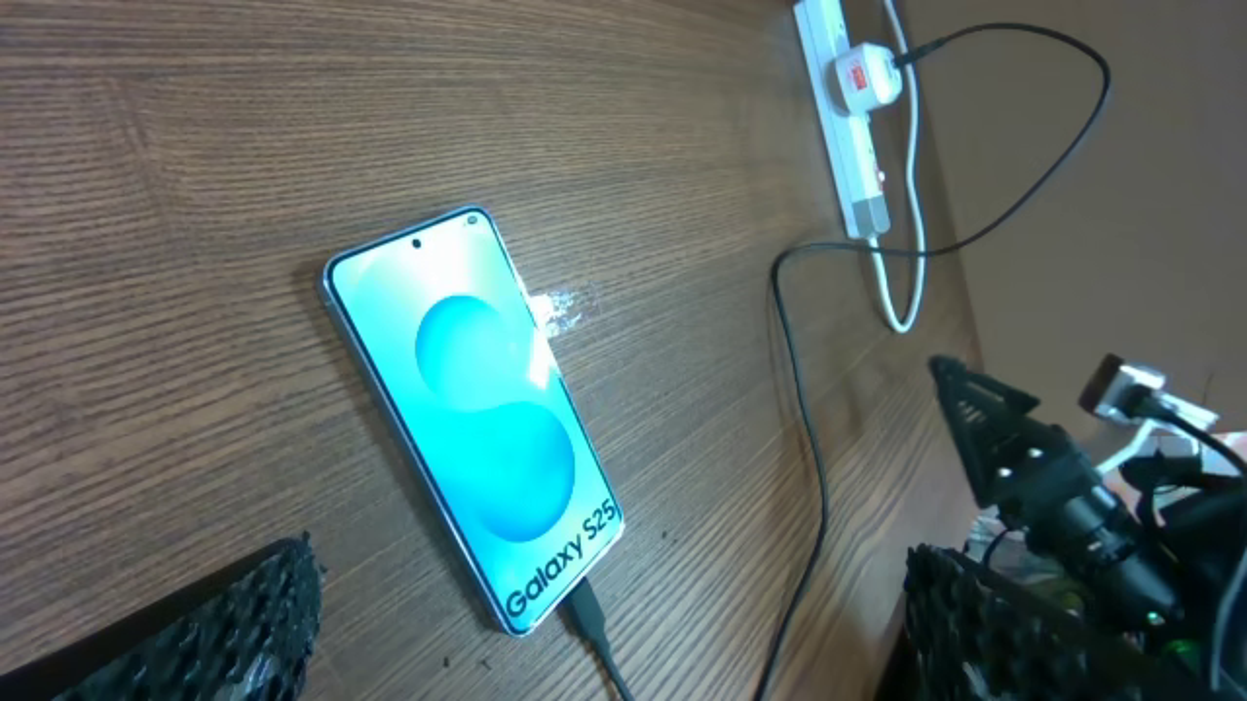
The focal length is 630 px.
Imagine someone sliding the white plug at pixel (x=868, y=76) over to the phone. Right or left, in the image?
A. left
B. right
A.
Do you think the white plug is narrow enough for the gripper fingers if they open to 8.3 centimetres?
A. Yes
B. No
A.
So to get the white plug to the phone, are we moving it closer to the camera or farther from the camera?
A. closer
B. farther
A.
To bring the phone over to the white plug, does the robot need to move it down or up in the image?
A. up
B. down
A.
